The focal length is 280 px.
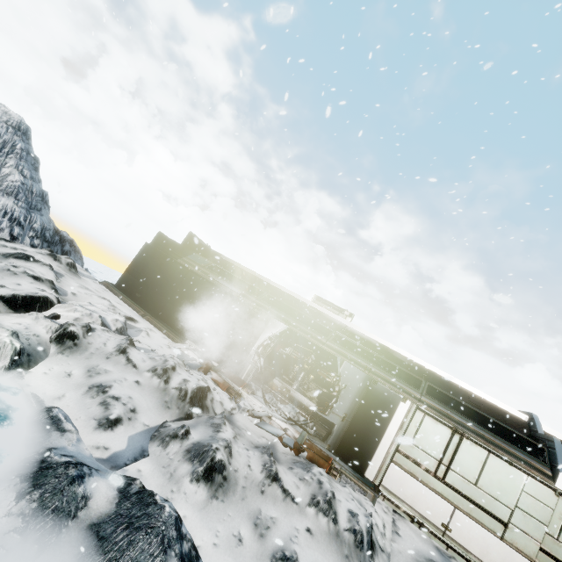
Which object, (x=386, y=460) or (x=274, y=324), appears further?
(x=274, y=324)

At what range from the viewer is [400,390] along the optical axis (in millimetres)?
9430

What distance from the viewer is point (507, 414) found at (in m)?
10.2

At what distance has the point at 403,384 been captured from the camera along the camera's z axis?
381 inches

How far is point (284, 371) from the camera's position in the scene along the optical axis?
18906mm

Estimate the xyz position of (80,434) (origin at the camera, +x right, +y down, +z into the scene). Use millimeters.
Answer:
(-3671, 2803, 5141)

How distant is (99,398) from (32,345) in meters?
2.14

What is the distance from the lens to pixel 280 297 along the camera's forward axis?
1408 cm

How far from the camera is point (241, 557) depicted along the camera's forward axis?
4.52m

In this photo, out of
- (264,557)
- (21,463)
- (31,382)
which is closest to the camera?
(21,463)

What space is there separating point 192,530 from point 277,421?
4603 mm

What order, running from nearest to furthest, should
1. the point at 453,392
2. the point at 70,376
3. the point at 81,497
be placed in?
the point at 81,497, the point at 70,376, the point at 453,392

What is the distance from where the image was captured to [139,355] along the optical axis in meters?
7.72

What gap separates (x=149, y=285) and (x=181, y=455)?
32.5 ft

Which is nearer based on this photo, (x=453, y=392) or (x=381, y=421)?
(x=381, y=421)

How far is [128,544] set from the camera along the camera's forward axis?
3.59 meters

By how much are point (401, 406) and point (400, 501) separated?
2559 millimetres

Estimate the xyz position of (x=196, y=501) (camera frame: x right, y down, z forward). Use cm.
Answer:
(-151, 395, 502)

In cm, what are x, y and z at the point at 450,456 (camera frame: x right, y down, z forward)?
(491, 507, 812)

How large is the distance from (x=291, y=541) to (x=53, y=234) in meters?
16.0

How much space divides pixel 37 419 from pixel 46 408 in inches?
10.0

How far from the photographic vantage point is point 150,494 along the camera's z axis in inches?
169

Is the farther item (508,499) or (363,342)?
(363,342)
